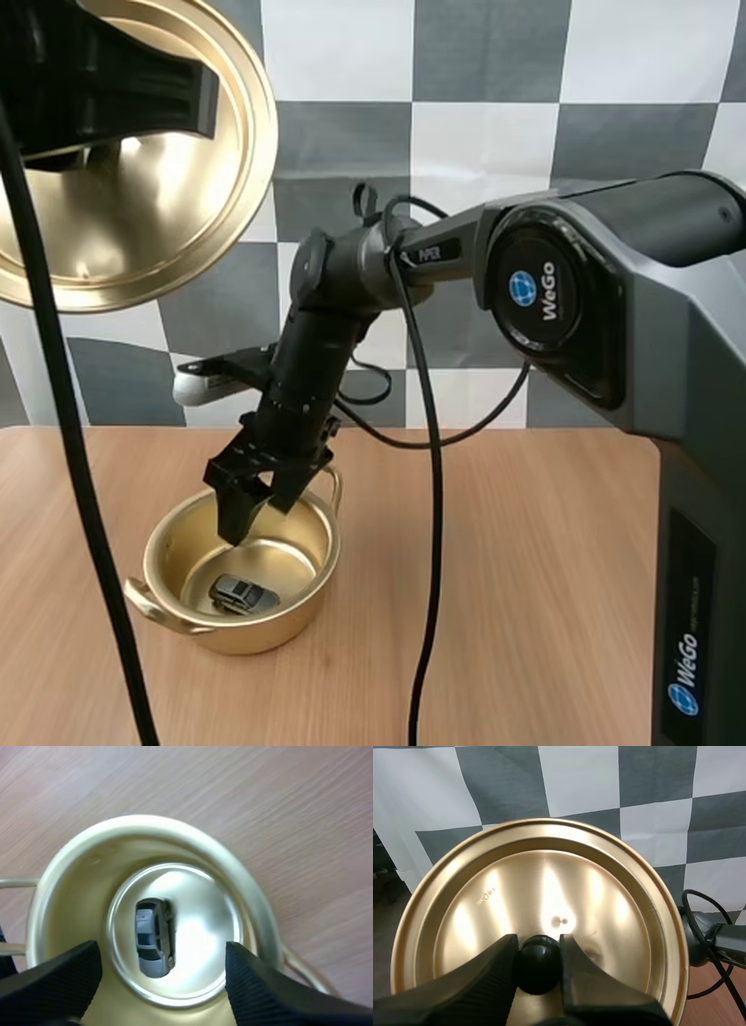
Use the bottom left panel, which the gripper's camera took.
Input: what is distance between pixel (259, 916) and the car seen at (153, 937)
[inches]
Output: Best guess: 3.4 inches.
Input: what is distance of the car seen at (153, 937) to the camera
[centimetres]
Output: Its depth is about 16.9 centimetres.
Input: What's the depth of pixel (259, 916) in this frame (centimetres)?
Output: Estimated at 11.3 centimetres.
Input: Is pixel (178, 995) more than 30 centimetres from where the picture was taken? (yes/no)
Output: no
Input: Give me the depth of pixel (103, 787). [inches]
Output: Maybe 8.3 inches.
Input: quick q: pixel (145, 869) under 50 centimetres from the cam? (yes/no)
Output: yes
